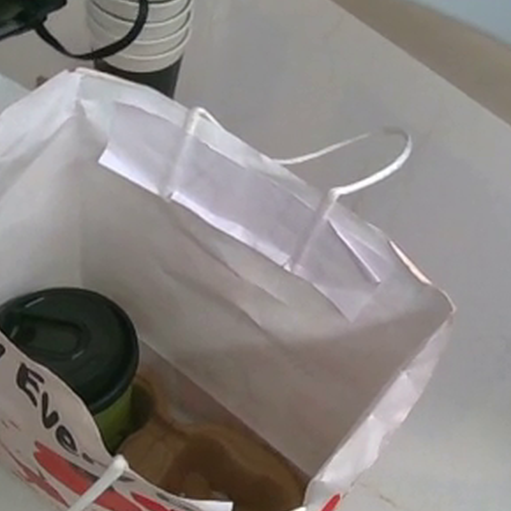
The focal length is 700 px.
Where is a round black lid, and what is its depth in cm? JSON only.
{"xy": [71, 332], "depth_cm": 39.3}
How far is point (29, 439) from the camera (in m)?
0.29
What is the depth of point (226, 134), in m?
0.31
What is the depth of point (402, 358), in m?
0.32
